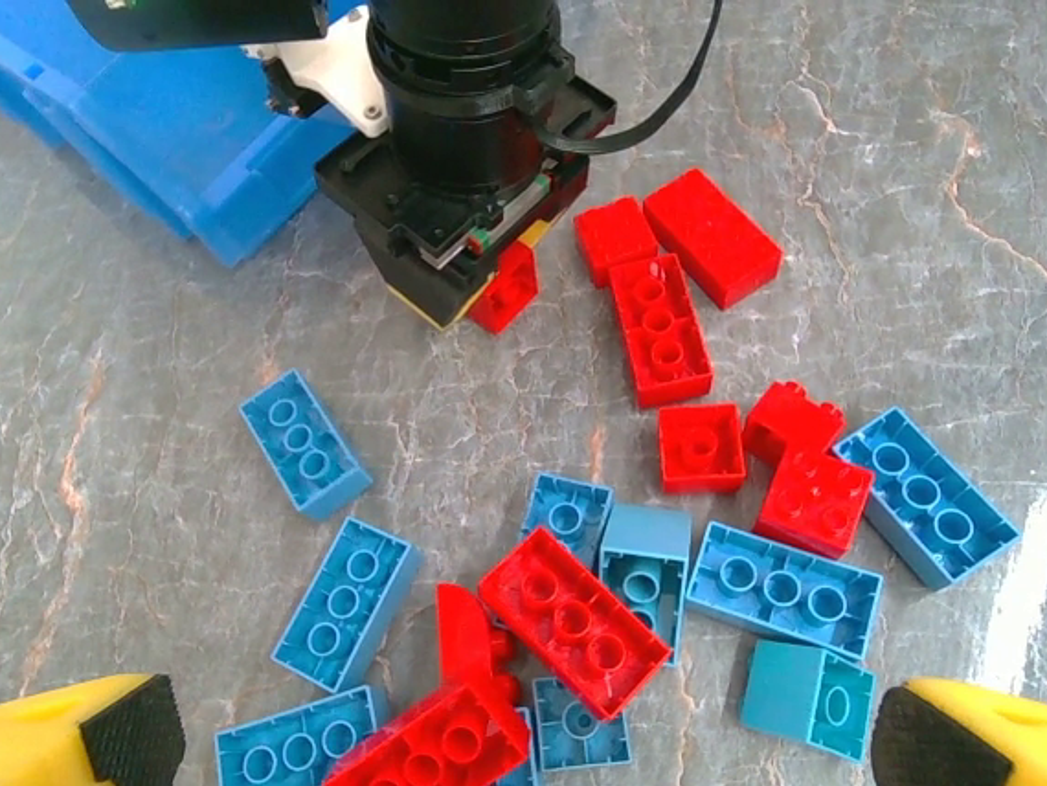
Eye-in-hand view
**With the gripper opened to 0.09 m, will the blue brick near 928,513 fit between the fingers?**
Yes.

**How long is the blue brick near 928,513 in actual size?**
Estimated 6.3 cm.

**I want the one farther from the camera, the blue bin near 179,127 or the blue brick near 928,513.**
The blue bin lies farther out.

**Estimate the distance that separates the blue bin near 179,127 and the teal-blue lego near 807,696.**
roughly 45.9 cm

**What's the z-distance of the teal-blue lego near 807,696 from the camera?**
Its depth is about 23.9 cm.

